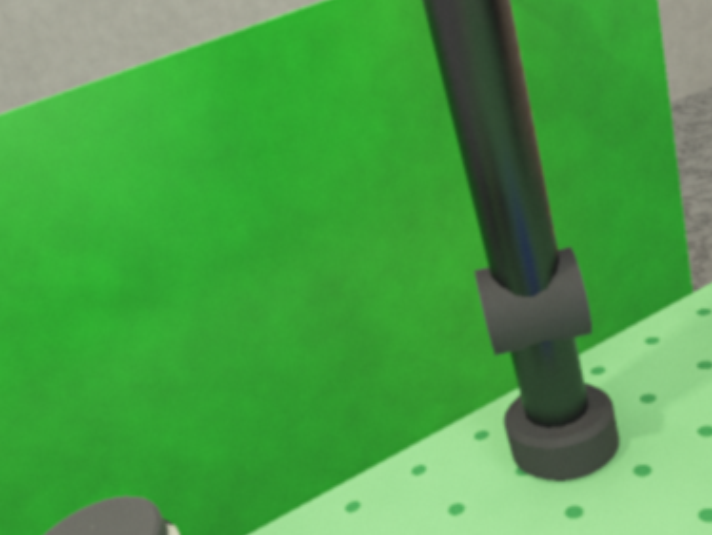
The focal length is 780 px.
**Relative to the camera, is pixel 650,149 farther off than pixel 415,18? Answer yes or no.**
yes

**Give the depth of pixel 537,355 relative to the camera. Give it in cm. No need to be exact.**
47

**Distance of pixel 467,132 from the lens (cm)? No need to be exact.**
41

**closer to camera: pixel 568,257 or pixel 343,284?**
pixel 568,257

**What depth would a depth sensor at the camera report for pixel 440,160 (cm)? No need to be exact.**
91

**How far apart, point to point, are pixel 415,18 and pixel 650,149 (cm)? No need to be exact.**
38

**what's the real distance pixel 440,160 to pixel 568,257
Give it in cm. No need to be exact.**
47

